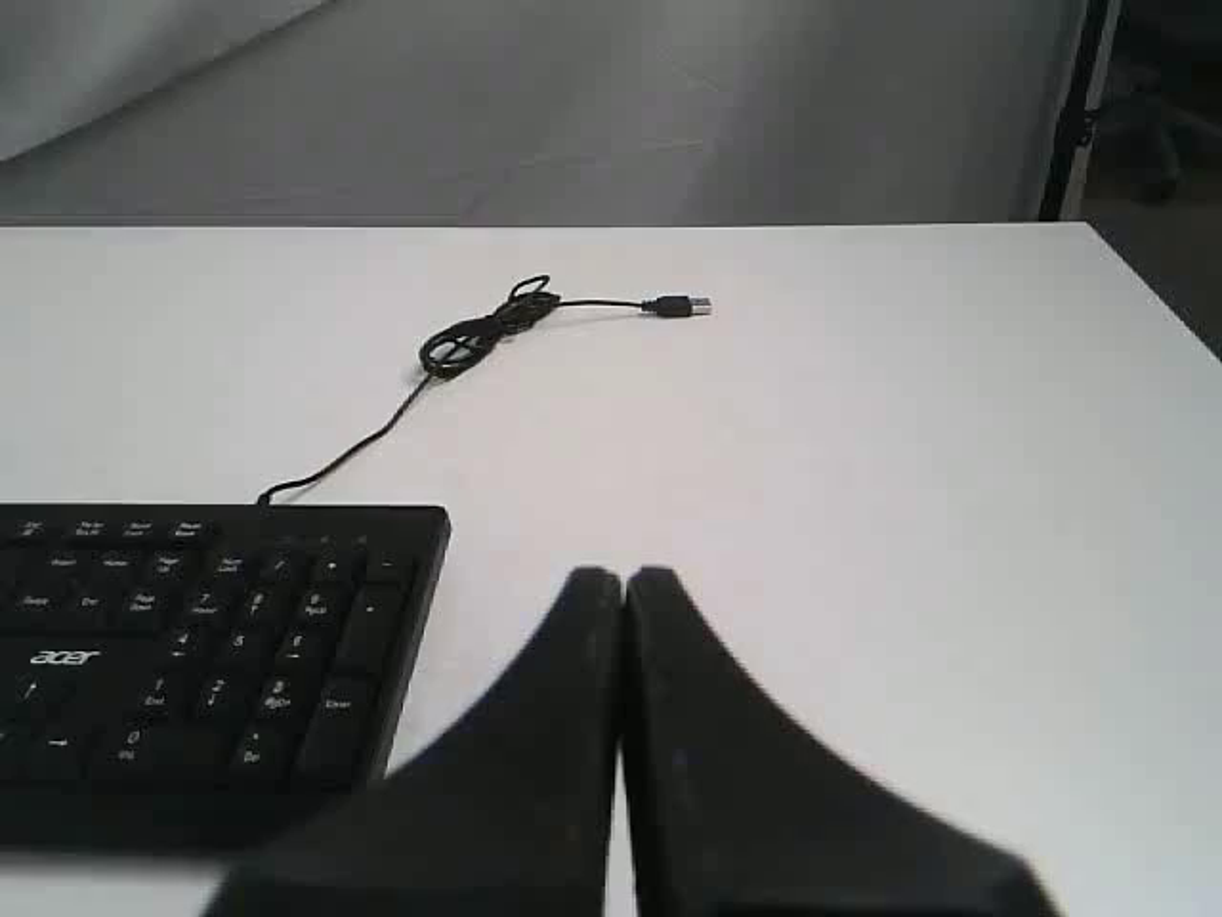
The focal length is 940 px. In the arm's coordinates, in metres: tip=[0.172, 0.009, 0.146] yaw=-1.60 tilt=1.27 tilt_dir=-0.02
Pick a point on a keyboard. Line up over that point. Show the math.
Keyboard: pixel (189, 650)
Where the gripper would land: below the picture
Error right in the picture ≈ -0.139 m
Error up in the picture ≈ 0.124 m
Picture right, in the arm's axes = (cos(yaw), sin(yaw)) = (cos(-1.60), sin(-1.60)) = (-0.029, -1.000)
Picture up, in the arm's axes = (-sin(yaw), cos(yaw)) = (1.000, -0.029)
Move = error right × picture right + error up × picture up = -0.139 × (-0.029, -1.000) + 0.124 × (1.000, -0.029) = (0.128, 0.135) m
Target = tip + move = (0.172, 0.009) + (0.128, 0.135) = (0.300, 0.144) m
Distance to move = √(0.128² + 0.135²) = 0.186 m
Already lined up (within 0.02 m)? 0.186 ≥ 0.02, so no
